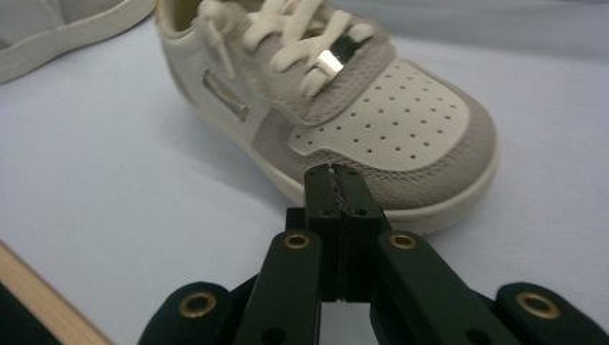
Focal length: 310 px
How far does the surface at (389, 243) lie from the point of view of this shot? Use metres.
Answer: 0.069 m
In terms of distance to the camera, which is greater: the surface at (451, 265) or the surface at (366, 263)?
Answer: The surface at (451, 265)
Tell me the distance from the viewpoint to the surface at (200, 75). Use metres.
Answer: 0.120 m
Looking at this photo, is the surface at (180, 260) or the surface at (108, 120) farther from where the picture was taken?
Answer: The surface at (108, 120)
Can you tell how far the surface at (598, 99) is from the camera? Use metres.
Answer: 0.141 m
